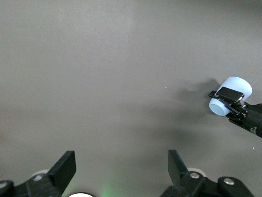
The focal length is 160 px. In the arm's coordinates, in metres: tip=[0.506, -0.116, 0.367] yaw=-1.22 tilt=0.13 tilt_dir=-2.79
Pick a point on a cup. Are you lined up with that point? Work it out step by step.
Cup: at (237, 85)
Going straight down, the gripper lands at: (128, 94)
Offset right in the image ≈ 0.304 m
Offset up in the image ≈ 0.036 m
Image right, in the arm's axes = (cos(yaw), sin(yaw)) = (cos(-1.22), sin(-1.22)) = (0.344, -0.939)
Image up, in the arm's axes = (-sin(yaw), cos(yaw)) = (0.939, 0.344)
Move = offset right × image right + offset up × image up = 0.304 × (0.344, -0.939) + 0.036 × (0.939, 0.344) = (0.138, -0.273) m
Goal = tip + move = (0.506, -0.116) + (0.138, -0.273) = (0.644, -0.389) m
Distance to move = √(0.138² + (-0.273)²) = 0.306 m
Lined up (within 0.02 m)? 0.306 ≥ 0.02, so no
